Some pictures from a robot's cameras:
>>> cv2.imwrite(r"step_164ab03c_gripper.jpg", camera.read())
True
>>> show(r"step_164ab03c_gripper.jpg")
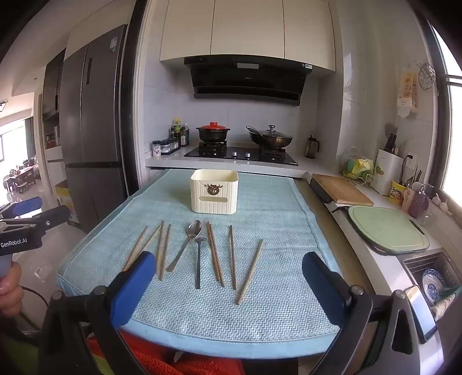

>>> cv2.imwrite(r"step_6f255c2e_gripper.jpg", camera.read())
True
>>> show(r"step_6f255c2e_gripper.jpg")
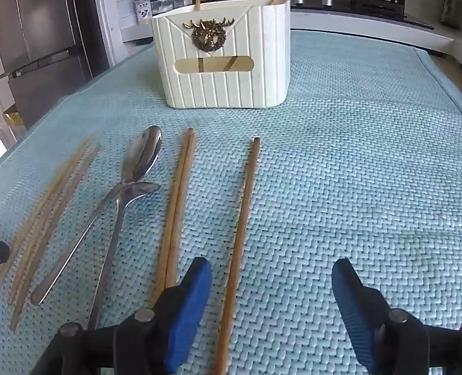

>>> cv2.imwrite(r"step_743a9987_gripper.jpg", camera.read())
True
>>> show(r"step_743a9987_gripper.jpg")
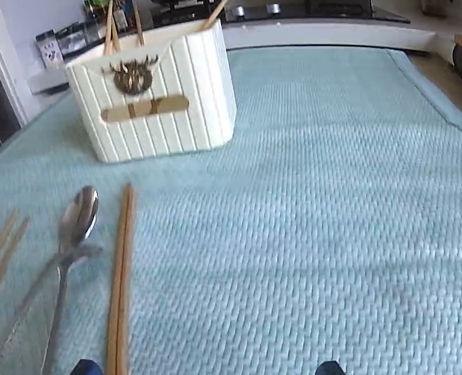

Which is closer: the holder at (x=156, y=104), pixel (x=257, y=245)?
pixel (x=257, y=245)
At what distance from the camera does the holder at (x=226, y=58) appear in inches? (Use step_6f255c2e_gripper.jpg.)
11.0 in
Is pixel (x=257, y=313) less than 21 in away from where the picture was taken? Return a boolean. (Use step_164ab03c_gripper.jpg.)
true
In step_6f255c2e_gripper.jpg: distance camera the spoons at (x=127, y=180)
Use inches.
9.5 in
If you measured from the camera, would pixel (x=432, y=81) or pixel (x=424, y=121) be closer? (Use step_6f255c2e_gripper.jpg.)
pixel (x=424, y=121)
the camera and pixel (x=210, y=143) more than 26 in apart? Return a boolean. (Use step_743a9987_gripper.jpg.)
false
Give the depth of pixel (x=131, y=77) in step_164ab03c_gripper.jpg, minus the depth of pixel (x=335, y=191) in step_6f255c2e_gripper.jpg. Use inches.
21.9 in
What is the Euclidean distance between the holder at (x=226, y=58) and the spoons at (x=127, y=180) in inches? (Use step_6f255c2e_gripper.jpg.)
6.6 in
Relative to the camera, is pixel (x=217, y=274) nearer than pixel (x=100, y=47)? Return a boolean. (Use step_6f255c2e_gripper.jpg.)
true
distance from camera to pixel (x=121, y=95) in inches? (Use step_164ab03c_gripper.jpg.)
32.2 in
